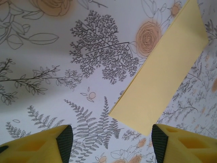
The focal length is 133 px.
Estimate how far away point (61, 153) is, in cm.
7.5
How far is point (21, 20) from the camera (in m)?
0.089
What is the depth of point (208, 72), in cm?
26.5
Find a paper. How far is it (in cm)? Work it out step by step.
Position in the image: (162, 78)
Edge pixels: (127, 125), (200, 13)
Size in pixels = sqrt((200 - 127)**2 + (125 - 13)**2) = 134 px
Physical size ~ 19.3 cm
Depth = focal length * physical size / size in pixels = 133 * 19.3 / 134 = 19.2 cm
